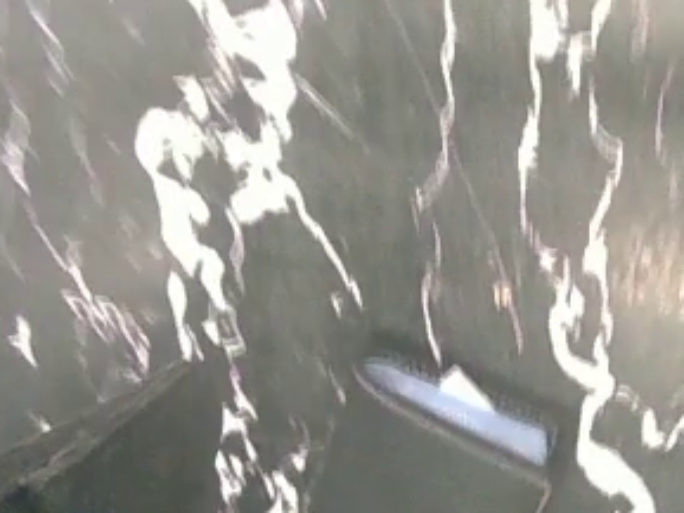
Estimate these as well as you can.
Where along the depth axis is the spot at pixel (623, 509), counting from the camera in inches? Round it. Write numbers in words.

thirteen inches

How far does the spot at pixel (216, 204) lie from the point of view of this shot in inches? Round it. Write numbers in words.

fourteen inches

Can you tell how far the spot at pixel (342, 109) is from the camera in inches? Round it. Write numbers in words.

thirteen inches

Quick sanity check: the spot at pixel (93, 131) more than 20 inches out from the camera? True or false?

false

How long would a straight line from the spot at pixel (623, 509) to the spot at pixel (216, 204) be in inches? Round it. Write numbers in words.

seven inches

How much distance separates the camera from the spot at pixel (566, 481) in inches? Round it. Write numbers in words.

thirteen inches

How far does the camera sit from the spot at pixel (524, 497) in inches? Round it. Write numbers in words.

thirteen inches

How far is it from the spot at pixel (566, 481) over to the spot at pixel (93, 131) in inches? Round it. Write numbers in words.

eight inches

